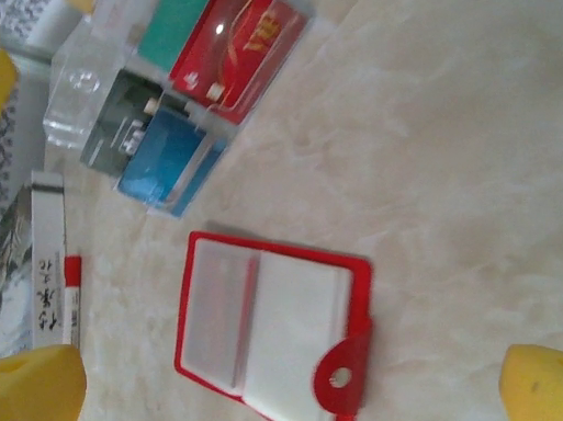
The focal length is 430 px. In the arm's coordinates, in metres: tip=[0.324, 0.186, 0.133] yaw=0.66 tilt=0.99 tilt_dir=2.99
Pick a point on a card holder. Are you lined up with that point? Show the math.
Card holder: pixel (269, 320)
Spot straight below the gripper: (508, 329)
Error right in the image ≈ -0.137 m
Error up in the image ≈ -0.001 m
Image right, in the arm's axes = (cos(yaw), sin(yaw)) = (cos(0.66), sin(0.66)) = (0.790, 0.613)
Image up, in the arm's axes = (-sin(yaw), cos(yaw)) = (-0.613, 0.790)
Move = error right × image right + error up × image up = -0.137 × (0.790, 0.613) + (-0.001) × (-0.613, 0.790) = (-0.108, -0.085) m
Target = tip + move = (0.324, 0.186) + (-0.108, -0.085) = (0.216, 0.101) m
Distance to move = √((-0.108)² + (-0.085)²) = 0.137 m
Lined up (within 0.02 m)? 0.137 ≥ 0.02, so no
